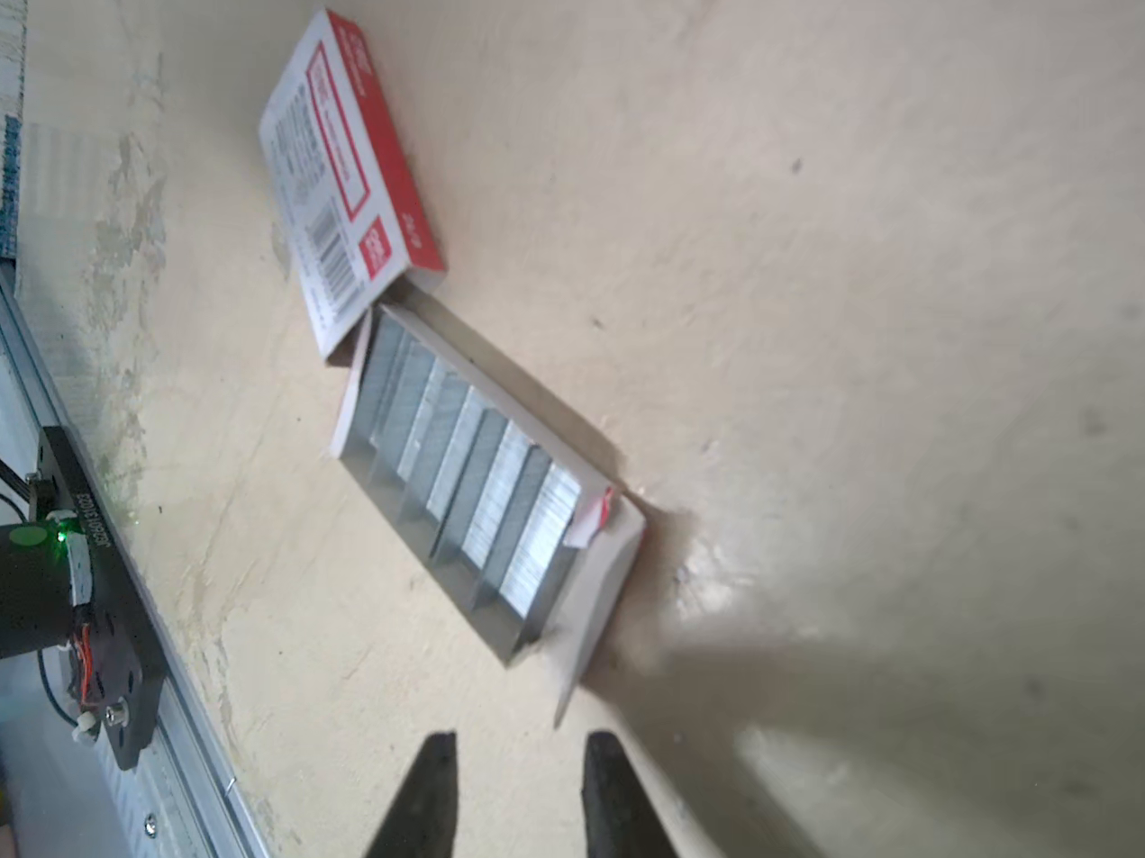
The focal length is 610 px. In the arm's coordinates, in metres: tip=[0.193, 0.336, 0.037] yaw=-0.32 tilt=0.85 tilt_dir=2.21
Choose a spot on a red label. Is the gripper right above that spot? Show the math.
Red label: at (328, 111)
Going straight down, the gripper lands at: (599, 720)
Offset right in the image ≈ -0.066 m
Offset up in the image ≈ 0.118 m
Image right, in the arm's axes = (cos(yaw), sin(yaw)) = (cos(-0.32), sin(-0.32)) = (0.949, -0.315)
Image up, in the arm's axes = (-sin(yaw), cos(yaw)) = (0.315, 0.949)
Move = offset right × image right + offset up × image up = -0.066 × (0.949, -0.315) + 0.118 × (0.315, 0.949) = (-0.025, 0.133) m
Goal = tip + move = (0.193, 0.336) + (-0.025, 0.133) = (0.168, 0.469) m
Length of the move = √((-0.025)² + 0.133²) = 0.135 m
Lined up (within 0.02 m)? 0.135 ≥ 0.02, so no
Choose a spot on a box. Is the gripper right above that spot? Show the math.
Box: at (352, 212)
Going straight down, the gripper lands at: (599, 720)
Offset right in the image ≈ -0.058 m
Offset up in the image ≈ 0.095 m
Image right, in the arm's axes = (cos(yaw), sin(yaw)) = (cos(-0.32), sin(-0.32)) = (0.949, -0.315)
Image up, in the arm's axes = (-sin(yaw), cos(yaw)) = (0.315, 0.949)
Move = offset right × image right + offset up × image up = -0.058 × (0.949, -0.315) + 0.095 × (0.315, 0.949) = (-0.025, 0.108) m
Goal = tip + move = (0.193, 0.336) + (-0.025, 0.108) = (0.168, 0.444) m
Length of the move = √((-0.025)² + 0.108²) = 0.111 m
Lined up (within 0.02 m)? 0.111 ≥ 0.02, so no
